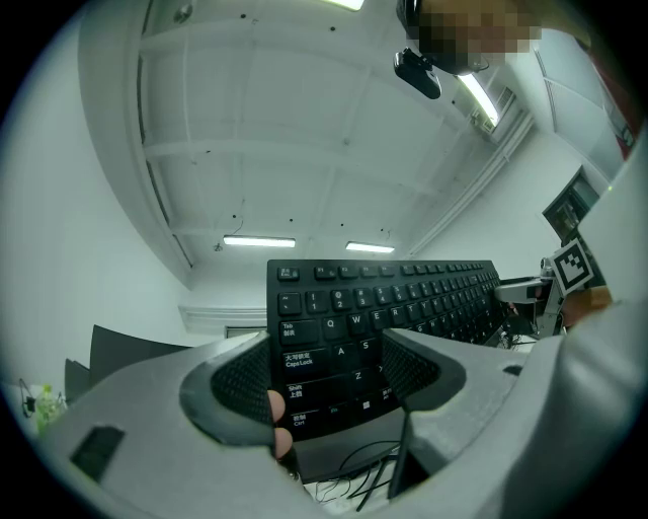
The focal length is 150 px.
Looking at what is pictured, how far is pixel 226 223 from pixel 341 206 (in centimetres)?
227.7

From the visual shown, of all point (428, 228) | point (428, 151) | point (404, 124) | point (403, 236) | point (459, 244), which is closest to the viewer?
point (404, 124)

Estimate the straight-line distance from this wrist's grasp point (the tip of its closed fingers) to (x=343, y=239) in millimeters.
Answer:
3345

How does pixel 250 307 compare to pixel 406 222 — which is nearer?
pixel 250 307

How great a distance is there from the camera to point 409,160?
2225 millimetres

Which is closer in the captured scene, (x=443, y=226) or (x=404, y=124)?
(x=404, y=124)

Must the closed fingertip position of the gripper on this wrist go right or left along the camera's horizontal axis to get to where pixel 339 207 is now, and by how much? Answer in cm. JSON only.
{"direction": "right", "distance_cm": 26.7}

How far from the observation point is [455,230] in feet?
8.936

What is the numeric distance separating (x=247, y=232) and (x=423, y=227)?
4.144 m

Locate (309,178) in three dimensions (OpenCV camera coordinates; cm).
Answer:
(-26.7, -129.4, 233.0)

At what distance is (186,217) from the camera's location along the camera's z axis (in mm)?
2270

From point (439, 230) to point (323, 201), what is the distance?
261.5 centimetres

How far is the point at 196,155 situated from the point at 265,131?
108.2cm

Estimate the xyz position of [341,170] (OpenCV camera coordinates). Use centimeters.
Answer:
(26.3, -143.1, 230.4)

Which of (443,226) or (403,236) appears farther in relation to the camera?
(403,236)

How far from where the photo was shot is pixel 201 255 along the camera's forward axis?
3.114 metres

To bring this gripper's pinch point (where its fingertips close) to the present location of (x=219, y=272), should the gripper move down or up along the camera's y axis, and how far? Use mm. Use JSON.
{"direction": "down", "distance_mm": 291}

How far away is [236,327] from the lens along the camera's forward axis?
117.33 inches

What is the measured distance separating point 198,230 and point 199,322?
6.456 ft

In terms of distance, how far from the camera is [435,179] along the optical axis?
2531 millimetres

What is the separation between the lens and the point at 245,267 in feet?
11.507

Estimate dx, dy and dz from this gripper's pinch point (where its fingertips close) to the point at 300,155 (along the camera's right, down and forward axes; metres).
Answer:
(-0.364, -1.486, 1.782)

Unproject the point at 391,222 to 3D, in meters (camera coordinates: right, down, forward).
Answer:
(1.579, -0.854, 3.465)

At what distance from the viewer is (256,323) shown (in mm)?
3018

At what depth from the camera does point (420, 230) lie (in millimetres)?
3593

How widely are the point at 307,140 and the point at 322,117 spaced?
377 millimetres

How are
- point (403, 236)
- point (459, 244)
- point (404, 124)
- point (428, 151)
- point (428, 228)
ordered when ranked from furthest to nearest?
point (403, 236) > point (428, 228) > point (459, 244) > point (428, 151) > point (404, 124)
